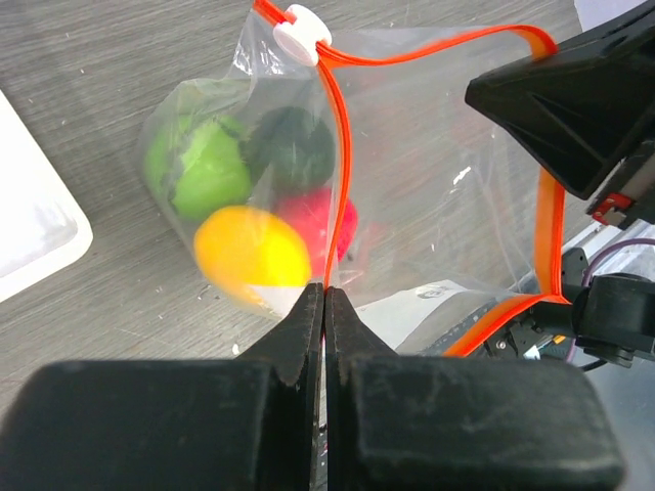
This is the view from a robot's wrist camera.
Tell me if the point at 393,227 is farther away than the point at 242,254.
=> yep
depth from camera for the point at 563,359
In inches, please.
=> 21.1
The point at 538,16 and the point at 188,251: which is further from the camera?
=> point at 538,16
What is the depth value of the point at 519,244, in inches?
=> 19.7
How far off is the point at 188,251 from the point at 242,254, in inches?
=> 4.0
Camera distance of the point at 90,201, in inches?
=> 12.3
